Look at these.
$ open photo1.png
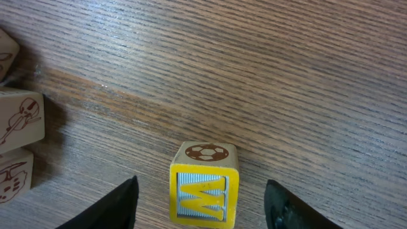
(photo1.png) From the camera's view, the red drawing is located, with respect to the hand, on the left.
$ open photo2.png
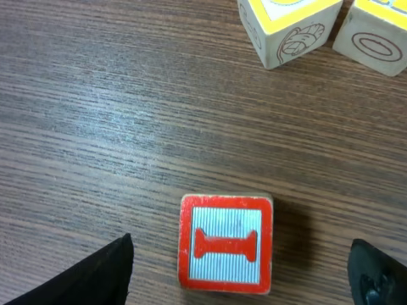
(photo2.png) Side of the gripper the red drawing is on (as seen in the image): right
